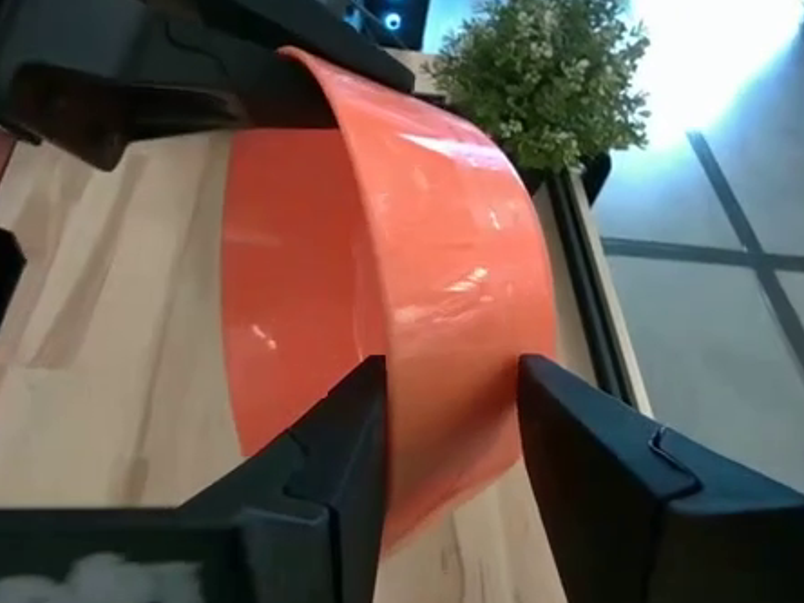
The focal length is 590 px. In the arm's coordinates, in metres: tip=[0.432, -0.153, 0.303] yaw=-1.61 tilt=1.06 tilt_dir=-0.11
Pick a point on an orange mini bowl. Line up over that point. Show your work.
Orange mini bowl: pixel (384, 252)
Where the gripper would land: (468, 389)
Error right in the picture ≈ -0.018 m
Error up in the picture ≈ 0.009 m
Picture right, in the arm's axes = (cos(yaw), sin(yaw)) = (cos(-1.61), sin(-1.61)) = (-0.039, -0.999)
Picture up, in the arm's axes = (-sin(yaw), cos(yaw)) = (0.999, -0.039)
Move = error right · picture right + error up · picture up = -0.018 · (-0.039, -0.999) + 0.009 · (0.999, -0.039) = (0.010, 0.018) m
Goal = tip + move = (0.432, -0.153) + (0.010, 0.018) = (0.442, -0.135) m
Distance to move = √(0.010² + 0.018²) = 0.021 m
Lined up before moving (within 0.02 m)? 0.021 ≥ 0.02, so no
